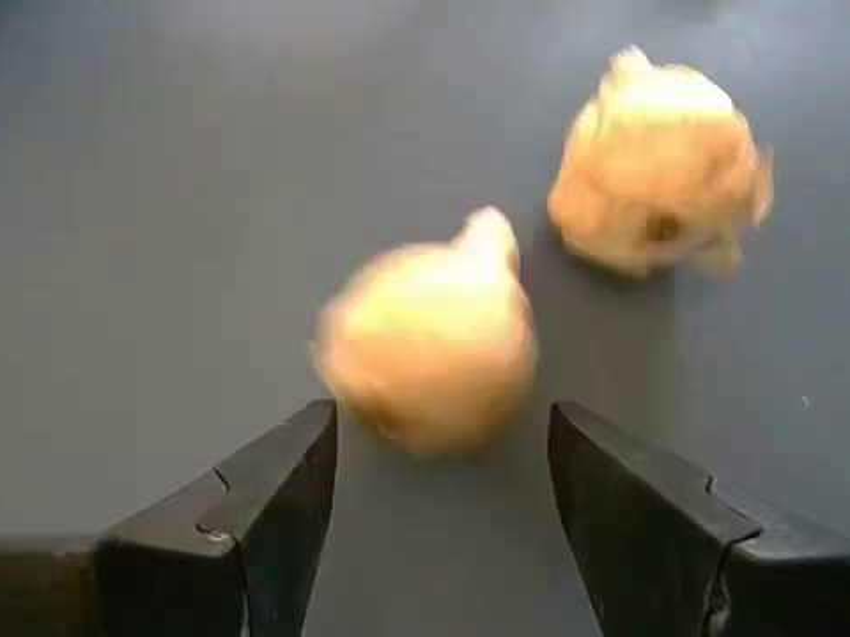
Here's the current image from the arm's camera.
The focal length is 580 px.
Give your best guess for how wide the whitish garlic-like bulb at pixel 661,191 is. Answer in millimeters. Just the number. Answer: 46
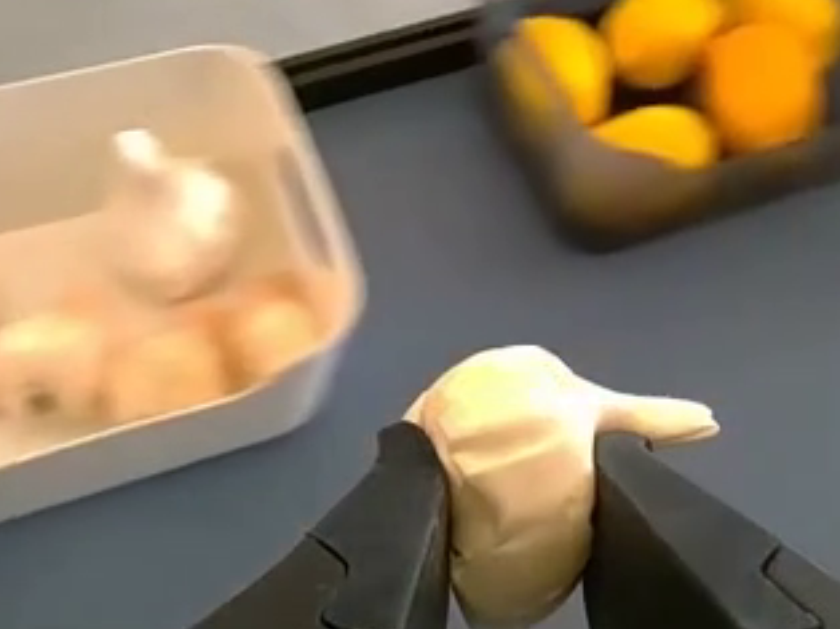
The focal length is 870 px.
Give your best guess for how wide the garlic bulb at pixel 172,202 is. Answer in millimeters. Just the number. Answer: 56
